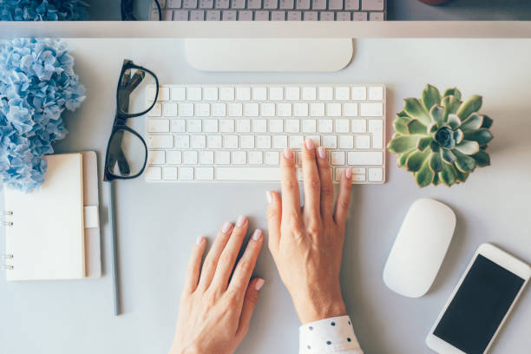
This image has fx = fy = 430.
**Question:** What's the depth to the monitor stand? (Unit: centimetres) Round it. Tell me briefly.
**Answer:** Depth: 50 cm.

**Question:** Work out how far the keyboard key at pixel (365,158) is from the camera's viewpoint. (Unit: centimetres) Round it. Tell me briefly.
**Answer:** Close to 50 cm.

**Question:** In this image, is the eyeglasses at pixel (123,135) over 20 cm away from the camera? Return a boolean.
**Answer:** True

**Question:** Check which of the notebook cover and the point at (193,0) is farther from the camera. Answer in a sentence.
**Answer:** That's the point at (193,0).

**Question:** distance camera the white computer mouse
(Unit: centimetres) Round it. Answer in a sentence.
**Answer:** It's 49 cm away.

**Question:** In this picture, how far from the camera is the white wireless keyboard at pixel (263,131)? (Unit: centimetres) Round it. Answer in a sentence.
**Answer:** It's roughly 50 cm from the lens.

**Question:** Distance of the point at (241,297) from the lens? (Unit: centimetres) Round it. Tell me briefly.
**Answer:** Approximately 50 cm.

